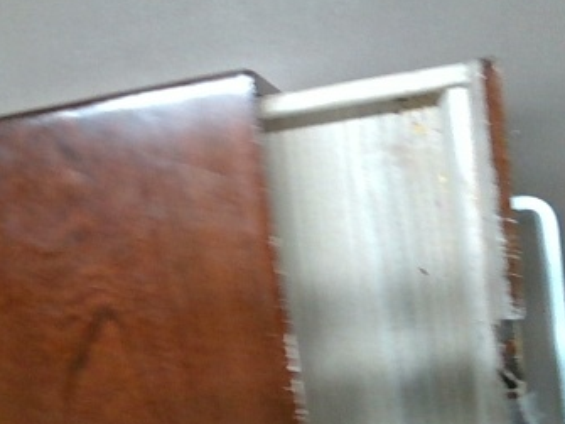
### Is pixel (307, 132) nearer the camera than pixel (432, 14), or is it the reverse?
pixel (307, 132)

### depth from camera for pixel (415, 10)
[centimeters] Roughly is fine. Digits only.
52

### From the camera, how far is pixel (9, 85)? [centimeters] Roughly is fine. Digits only.
56

